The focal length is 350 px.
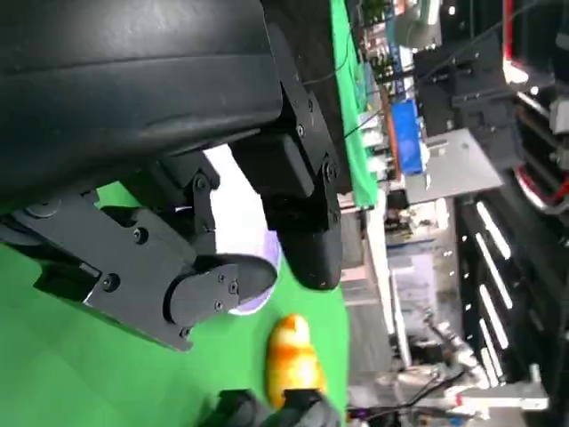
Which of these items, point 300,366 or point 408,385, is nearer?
point 300,366

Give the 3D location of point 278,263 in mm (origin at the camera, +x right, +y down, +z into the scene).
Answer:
(-11, 51, 367)

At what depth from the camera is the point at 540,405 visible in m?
2.090

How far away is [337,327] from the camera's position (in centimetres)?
70.4

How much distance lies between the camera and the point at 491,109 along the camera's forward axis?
7.198 feet

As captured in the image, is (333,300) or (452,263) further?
(452,263)

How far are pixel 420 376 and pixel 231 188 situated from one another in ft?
9.435

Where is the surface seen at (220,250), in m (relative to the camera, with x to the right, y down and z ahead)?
(-0.060, 0.031, 0.307)

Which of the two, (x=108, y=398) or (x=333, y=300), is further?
(x=333, y=300)

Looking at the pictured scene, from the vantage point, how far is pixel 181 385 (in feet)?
0.770

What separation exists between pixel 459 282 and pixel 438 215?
117.6 cm

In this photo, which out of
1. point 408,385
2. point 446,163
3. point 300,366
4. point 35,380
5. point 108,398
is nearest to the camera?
point 35,380

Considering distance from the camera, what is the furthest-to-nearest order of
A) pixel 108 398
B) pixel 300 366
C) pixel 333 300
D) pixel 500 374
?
pixel 500 374
pixel 333 300
pixel 300 366
pixel 108 398

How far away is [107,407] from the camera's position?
0.177 meters

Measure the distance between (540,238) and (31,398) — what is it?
20.148ft

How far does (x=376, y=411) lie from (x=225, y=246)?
2.823 meters

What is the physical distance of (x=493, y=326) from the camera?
540.2 cm

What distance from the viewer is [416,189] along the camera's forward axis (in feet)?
4.660

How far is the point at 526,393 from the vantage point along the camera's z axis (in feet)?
7.070

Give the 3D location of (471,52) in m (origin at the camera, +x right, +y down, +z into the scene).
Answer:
(1.194, -1.072, 2.271)

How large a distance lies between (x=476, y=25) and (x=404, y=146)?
574.4 centimetres

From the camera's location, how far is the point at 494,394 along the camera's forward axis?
2.280m

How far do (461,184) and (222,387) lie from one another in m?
1.373
